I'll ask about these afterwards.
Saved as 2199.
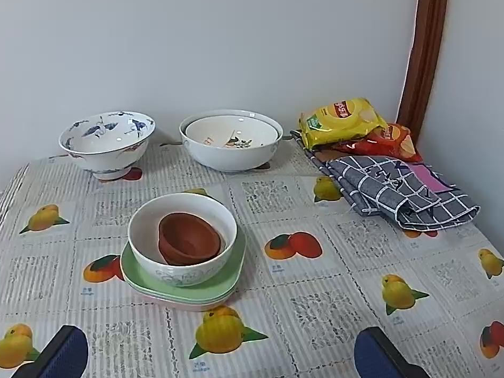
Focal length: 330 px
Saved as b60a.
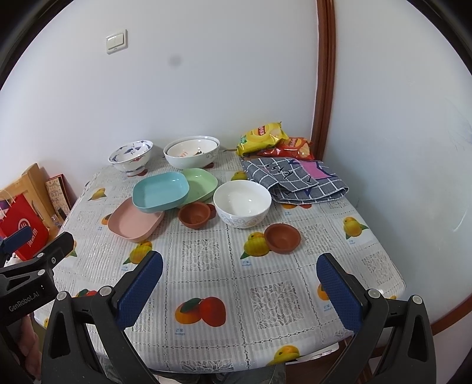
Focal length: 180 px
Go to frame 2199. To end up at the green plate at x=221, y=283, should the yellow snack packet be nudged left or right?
left

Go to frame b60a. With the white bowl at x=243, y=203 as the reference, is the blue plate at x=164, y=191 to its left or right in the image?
left

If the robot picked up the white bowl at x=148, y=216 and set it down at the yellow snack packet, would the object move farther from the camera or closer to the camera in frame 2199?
farther

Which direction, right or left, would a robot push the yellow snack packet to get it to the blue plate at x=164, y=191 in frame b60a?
left

